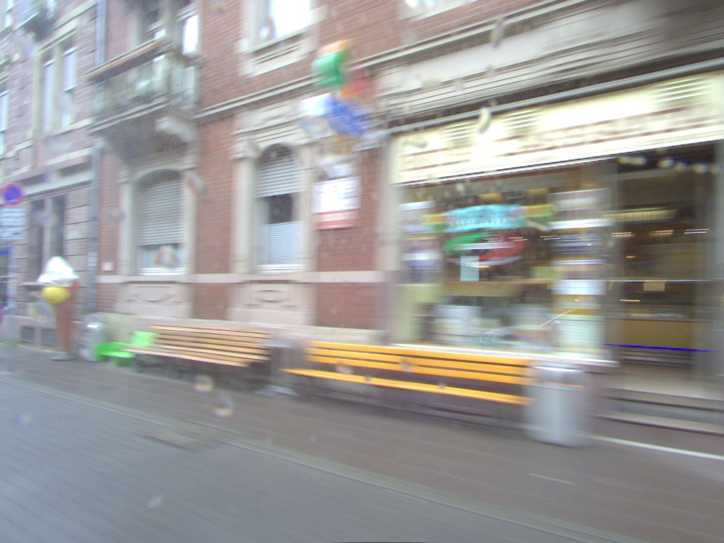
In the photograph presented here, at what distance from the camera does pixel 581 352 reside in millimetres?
4695

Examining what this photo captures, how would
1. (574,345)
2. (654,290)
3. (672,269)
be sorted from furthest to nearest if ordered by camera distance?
(654,290)
(672,269)
(574,345)

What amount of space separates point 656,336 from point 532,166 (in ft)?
12.1

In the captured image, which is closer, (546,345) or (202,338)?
(546,345)

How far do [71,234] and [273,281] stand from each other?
635 centimetres

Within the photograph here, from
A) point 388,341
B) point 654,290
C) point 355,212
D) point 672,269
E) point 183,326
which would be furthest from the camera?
point 654,290

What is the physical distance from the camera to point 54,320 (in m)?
9.23

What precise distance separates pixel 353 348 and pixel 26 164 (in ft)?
37.1

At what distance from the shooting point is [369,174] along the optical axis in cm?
617

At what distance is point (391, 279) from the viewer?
231 inches

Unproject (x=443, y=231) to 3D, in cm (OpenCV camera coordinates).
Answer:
(101, -47, 548)

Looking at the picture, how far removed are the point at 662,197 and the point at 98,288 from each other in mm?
11775

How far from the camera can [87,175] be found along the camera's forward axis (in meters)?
10.3

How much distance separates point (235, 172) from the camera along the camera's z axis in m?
7.74

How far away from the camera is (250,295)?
7.30 metres

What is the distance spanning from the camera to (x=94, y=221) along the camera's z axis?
1002 centimetres

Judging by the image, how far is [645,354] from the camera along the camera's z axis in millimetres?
6713

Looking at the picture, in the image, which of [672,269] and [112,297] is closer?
[672,269]

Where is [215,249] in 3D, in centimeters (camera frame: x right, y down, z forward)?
(-256, -38, 788)

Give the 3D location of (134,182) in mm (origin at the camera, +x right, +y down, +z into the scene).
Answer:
(-4703, -1776, 9426)

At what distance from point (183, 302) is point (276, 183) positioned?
2803 mm

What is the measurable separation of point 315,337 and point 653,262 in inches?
214
